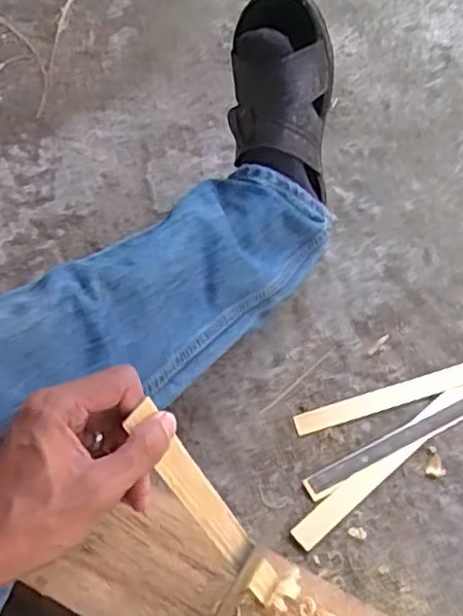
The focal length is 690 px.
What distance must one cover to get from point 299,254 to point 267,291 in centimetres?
6.5

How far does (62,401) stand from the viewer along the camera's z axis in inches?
14.86

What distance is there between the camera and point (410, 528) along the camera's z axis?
0.608 m

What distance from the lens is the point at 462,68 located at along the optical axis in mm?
943

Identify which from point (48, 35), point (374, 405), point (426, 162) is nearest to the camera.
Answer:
point (374, 405)

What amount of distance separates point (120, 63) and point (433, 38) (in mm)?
448

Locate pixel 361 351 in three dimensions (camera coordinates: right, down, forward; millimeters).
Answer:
(133, 44, 710)

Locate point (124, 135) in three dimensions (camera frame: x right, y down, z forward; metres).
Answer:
(-0.140, -0.225, 0.896)

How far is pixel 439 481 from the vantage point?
0.629 m

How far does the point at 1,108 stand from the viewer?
3.058 ft

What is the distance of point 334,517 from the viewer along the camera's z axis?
2.009 feet

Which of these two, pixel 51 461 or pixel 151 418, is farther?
pixel 151 418

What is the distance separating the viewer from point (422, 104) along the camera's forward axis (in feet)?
2.968

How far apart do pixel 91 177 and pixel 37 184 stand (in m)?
0.067

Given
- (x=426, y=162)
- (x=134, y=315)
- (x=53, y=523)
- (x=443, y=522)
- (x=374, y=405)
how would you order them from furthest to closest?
(x=426, y=162)
(x=374, y=405)
(x=443, y=522)
(x=134, y=315)
(x=53, y=523)

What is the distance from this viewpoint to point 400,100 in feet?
2.986

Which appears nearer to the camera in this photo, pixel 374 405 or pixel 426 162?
pixel 374 405

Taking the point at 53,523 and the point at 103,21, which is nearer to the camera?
the point at 53,523

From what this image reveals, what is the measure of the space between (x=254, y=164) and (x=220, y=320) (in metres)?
0.170

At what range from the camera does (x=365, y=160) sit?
0.851 metres

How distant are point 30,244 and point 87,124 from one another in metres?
0.202

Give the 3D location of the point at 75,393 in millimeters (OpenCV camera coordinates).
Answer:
(-85, 47, 380)

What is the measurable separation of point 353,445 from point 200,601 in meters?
0.206
